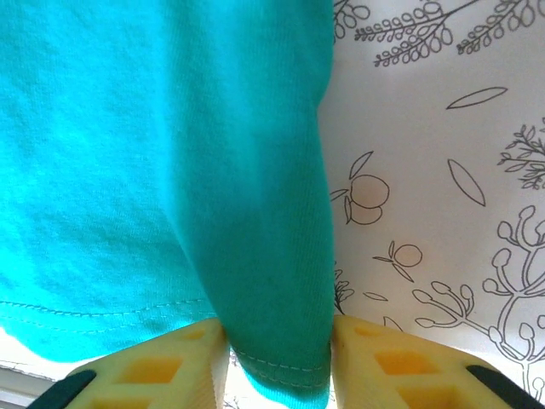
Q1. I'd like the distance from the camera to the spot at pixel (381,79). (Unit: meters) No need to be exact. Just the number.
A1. 0.07

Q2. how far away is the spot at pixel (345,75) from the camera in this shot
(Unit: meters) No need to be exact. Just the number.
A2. 0.07

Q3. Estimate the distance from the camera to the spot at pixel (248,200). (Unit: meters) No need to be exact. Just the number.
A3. 0.08

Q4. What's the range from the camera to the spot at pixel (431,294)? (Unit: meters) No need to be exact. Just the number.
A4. 0.09

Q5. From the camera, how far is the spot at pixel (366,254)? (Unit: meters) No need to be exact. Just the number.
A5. 0.09

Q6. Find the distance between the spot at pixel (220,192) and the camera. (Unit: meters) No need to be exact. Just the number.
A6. 0.08

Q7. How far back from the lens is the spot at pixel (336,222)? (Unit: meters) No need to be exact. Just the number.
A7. 0.09

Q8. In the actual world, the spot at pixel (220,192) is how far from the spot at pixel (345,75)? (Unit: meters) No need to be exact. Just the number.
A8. 0.04

